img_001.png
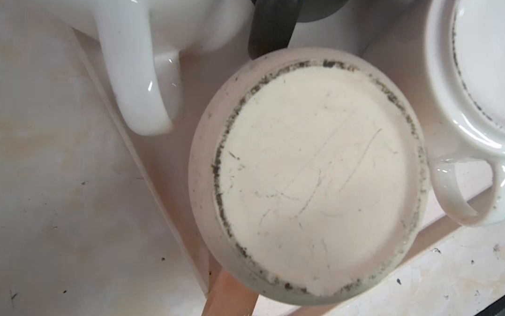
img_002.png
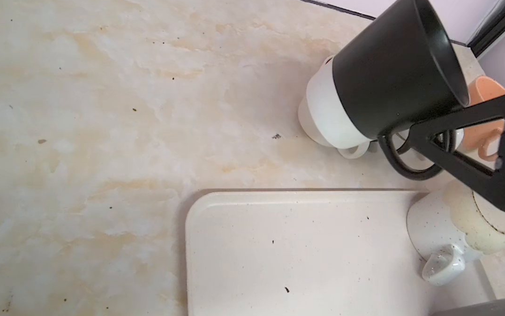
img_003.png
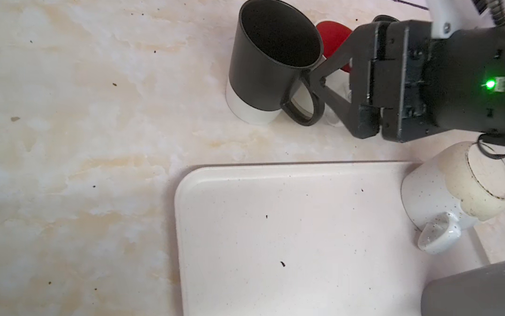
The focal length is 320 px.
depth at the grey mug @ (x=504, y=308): 9.4 inches.
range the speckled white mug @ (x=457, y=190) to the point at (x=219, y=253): 10.1 inches.
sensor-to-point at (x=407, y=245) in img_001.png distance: 3.8 inches.
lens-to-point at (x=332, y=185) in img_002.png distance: 15.5 inches.
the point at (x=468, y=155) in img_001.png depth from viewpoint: 5.0 inches.
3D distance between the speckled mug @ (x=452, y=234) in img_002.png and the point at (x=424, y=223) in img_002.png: 1.5 inches.
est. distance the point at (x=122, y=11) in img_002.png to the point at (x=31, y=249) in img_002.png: 11.5 inches.
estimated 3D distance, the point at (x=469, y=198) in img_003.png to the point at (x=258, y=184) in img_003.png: 8.9 inches.
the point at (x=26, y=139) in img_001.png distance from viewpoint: 7.4 inches.
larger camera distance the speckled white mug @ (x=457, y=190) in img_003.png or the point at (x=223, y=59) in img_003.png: The point at (x=223, y=59) in img_003.png.
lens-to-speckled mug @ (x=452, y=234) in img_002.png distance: 12.9 inches.
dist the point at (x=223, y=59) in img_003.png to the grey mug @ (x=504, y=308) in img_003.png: 15.1 inches.
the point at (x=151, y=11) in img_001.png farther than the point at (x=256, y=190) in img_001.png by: 0.8 inches.
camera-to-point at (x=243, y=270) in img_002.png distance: 12.1 inches.
